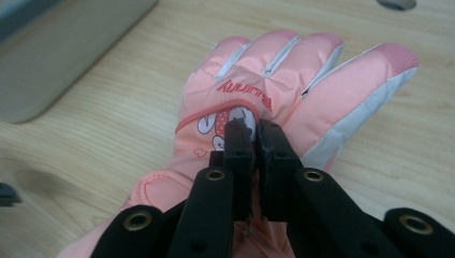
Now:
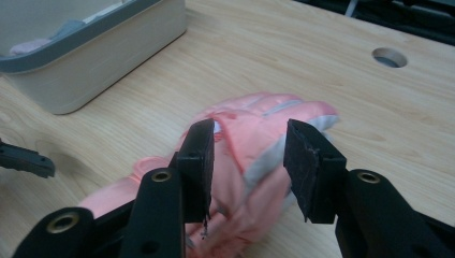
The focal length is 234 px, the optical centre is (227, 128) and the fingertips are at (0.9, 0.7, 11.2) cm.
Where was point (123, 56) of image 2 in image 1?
[87, 39]
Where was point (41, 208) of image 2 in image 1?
[14, 242]
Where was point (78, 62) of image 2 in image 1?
[27, 53]
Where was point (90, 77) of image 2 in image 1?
[49, 71]
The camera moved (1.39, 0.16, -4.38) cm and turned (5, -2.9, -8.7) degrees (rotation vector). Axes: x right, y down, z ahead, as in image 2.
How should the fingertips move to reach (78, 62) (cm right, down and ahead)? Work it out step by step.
Same point in image 1: (27, 53)
Lens distortion: small
Without the rotation = (27, 53) rotated by (-5, 2.9, 8.7) degrees = (63, 51)
Shift in x = 63 − 78 = -15 px
Pixels from centre = 63 − 227 = -164 px
Depth = (focal length × move right − pixels from centre × move ahead) ÷ shift = (234 × 1.39 − (-164) × (-4.38)) ÷ (-15) = (325.26 − 718.32) ÷ (-15) = -393.06 ÷ (-15) = 26.2 cm
Right of the camera = (x − centre x) × depth ÷ focal length = (78 − 227) × 26.2 ÷ 234 = -16.7 cm
Down from the camera = (y − centre y) × depth ÷ focal length = (62 − 128) × 26.2 ÷ 234 = -7.4 cm
Offset = (right, down, depth) − fingertips = (-16.7, -7.4, 26.2) − (0.9, 0.7, 11.2) = (-17.6, -8.1, 15.0) cm
Between the fingers? no
